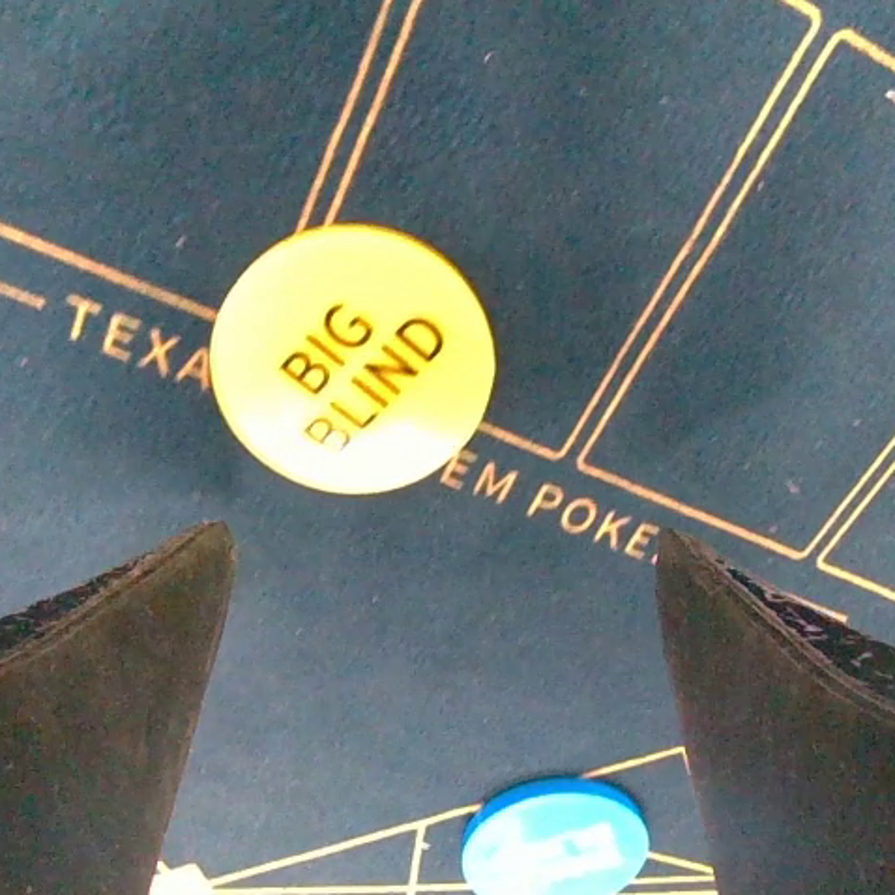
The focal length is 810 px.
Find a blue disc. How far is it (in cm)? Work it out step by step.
Position in the image: (555, 837)
Opposite edges: (465, 836), (648, 836)
Size in pixels = 648 - 465 = 183 px
Actual size: about 4.9 cm
Distance = focal length * actual size / size in pixels = 810 * 4.9 / 183 = 21.7 cm
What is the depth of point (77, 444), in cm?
15.5
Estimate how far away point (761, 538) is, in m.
0.177
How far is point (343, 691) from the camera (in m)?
0.190
